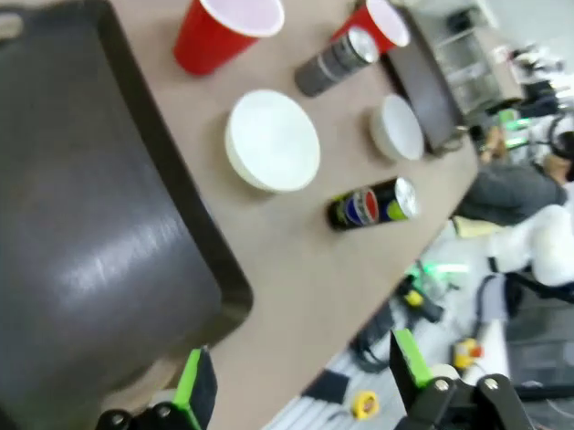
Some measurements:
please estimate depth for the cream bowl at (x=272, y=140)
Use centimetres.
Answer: around 34.0 centimetres
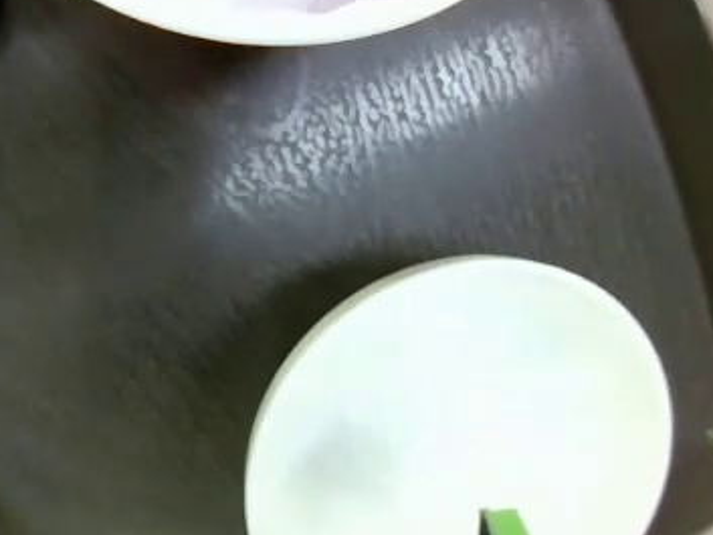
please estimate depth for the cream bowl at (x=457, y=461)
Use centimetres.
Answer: around 20.0 centimetres
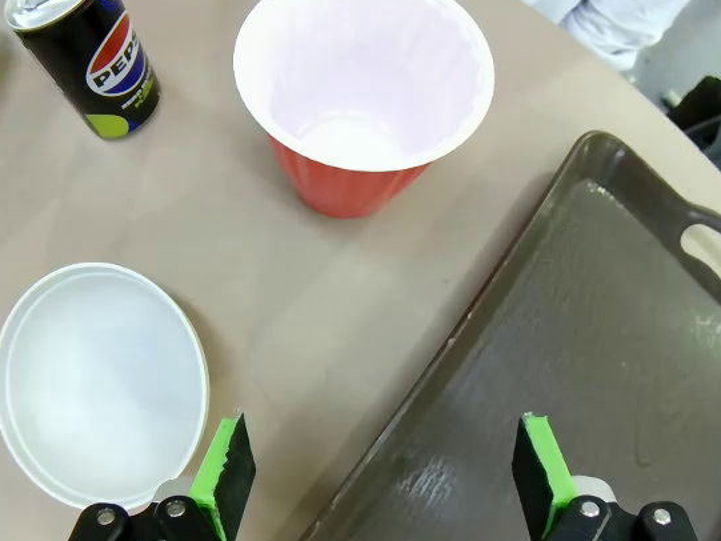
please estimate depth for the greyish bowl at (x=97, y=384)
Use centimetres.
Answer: around 23.2 centimetres
